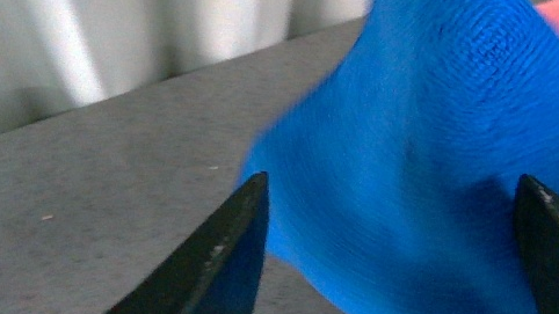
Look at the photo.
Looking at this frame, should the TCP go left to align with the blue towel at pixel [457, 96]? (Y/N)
N
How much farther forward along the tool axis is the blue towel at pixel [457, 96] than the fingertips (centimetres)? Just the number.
1.3
